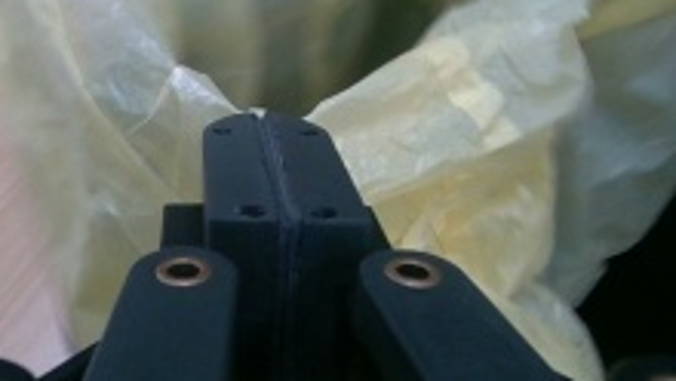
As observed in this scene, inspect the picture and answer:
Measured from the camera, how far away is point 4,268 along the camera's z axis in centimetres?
40.7

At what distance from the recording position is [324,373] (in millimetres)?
96

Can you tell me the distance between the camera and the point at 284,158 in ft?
0.374

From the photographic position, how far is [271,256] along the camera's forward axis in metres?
0.091

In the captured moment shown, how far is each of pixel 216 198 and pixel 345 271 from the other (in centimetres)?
2.1

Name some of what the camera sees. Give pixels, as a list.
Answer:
- bag [428, 84]

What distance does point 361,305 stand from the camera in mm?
81

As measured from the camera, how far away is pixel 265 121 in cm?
14.0

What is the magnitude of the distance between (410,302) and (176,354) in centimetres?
2.8

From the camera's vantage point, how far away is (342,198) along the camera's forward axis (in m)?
0.097

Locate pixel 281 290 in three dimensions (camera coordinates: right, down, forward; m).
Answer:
(-0.008, 0.014, 0.092)

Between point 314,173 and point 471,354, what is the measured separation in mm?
45

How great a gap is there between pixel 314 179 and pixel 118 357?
0.156 feet

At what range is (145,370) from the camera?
0.062m

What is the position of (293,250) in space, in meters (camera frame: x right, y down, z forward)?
(-0.006, 0.008, 0.091)
